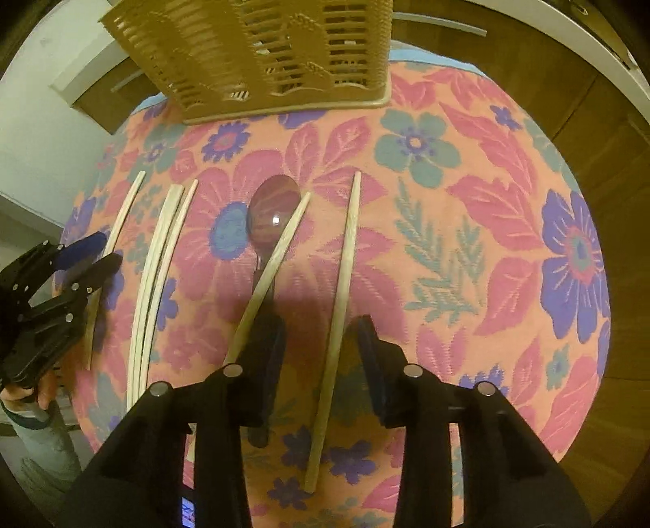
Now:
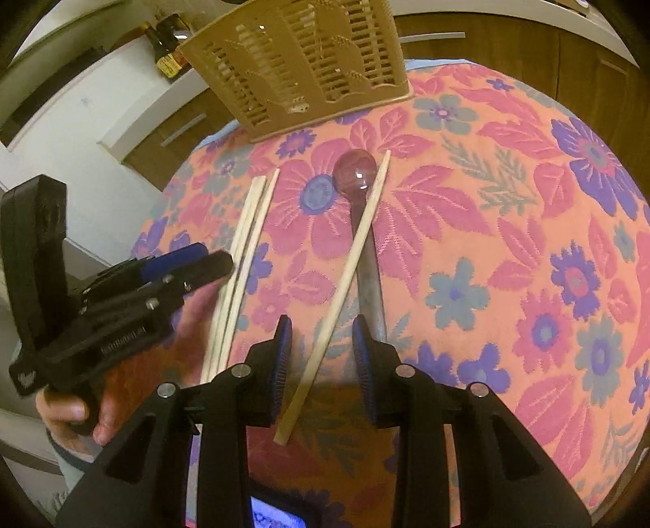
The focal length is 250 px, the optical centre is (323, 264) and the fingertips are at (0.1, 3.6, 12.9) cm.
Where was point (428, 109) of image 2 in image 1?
[398, 132]
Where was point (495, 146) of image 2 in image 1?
[462, 216]
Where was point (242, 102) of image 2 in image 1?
[170, 81]
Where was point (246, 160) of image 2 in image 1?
[173, 148]
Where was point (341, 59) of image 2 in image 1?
[298, 46]
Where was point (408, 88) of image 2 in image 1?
[384, 92]
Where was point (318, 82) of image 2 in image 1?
[263, 69]
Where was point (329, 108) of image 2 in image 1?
[275, 101]
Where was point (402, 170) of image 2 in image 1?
[331, 226]
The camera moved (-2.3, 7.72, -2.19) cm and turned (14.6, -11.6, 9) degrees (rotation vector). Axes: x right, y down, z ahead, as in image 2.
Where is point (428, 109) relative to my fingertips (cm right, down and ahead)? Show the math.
Same point in image 1: (398, 132)
Lens distortion: too large to triangulate
Estimated depth ≈ 17.7 cm
Right of the camera ≈ 9.3 cm
Down from the camera ≈ -13.8 cm
Offset = (right, down, depth) - fingertips = (9.3, -13.8, 17.7) - (0.1, 3.6, 12.9) = (9.2, -17.4, 4.8) cm
Between the fingers? no
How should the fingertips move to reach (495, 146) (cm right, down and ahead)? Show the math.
Same point in image 1: (462, 216)
Lens distortion: too large to triangulate
Estimated depth ≈ 13.9 cm
Right of the camera ≈ 12.8 cm
Down from the camera ≈ -8.9 cm
Offset = (right, down, depth) - fingertips = (12.8, -8.9, 13.9) - (0.1, 3.6, 12.9) = (12.7, -12.5, 1.0) cm
Between the fingers? no
